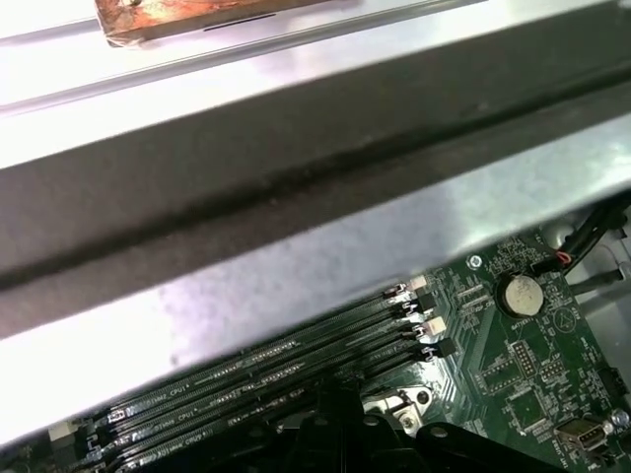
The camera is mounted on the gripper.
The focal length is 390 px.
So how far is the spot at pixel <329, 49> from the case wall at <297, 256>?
about 23.7 cm
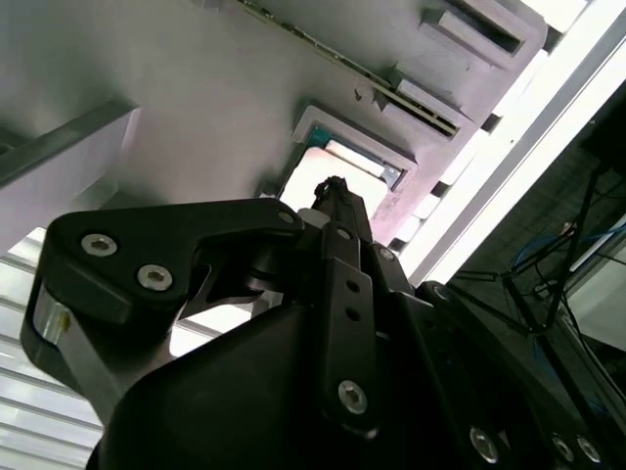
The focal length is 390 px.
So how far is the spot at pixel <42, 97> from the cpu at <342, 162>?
about 14.3 cm
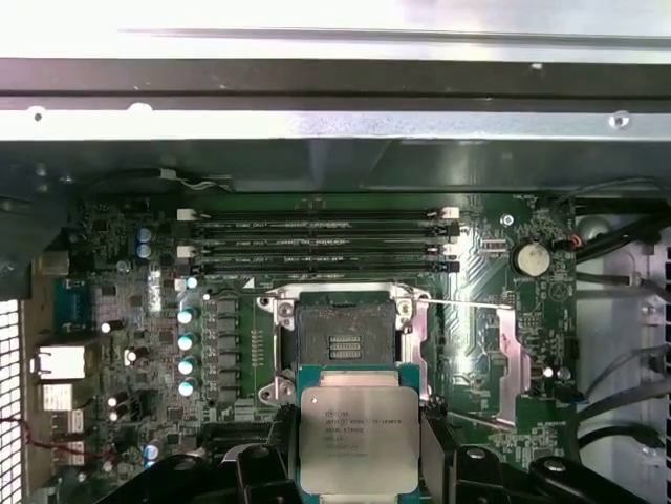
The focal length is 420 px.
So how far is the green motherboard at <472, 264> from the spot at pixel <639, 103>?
about 15.8 cm
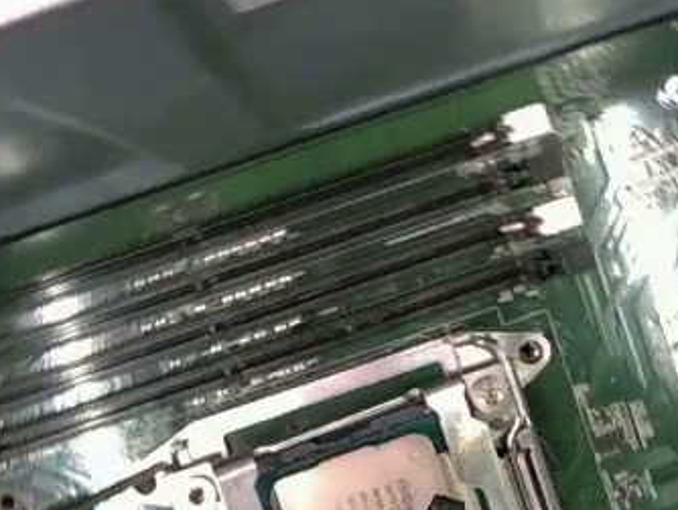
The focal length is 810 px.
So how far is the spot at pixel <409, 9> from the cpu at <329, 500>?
about 11.6 cm
